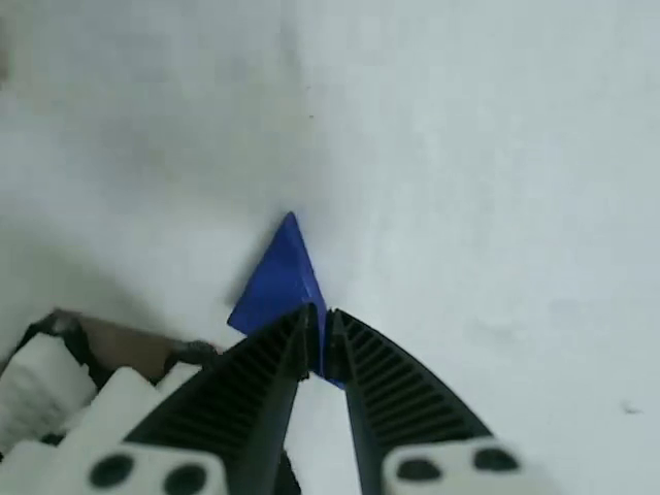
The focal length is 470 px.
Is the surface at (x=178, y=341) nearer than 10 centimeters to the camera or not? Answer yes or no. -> no
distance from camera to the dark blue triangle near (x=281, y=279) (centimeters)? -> 15.2 centimeters
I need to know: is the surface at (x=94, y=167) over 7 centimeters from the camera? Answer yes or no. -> yes
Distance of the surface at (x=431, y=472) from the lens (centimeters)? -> 7.4 centimeters
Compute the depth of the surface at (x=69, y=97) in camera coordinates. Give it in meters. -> 0.133 meters
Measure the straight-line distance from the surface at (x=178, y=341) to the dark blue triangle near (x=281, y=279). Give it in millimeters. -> 53 millimeters
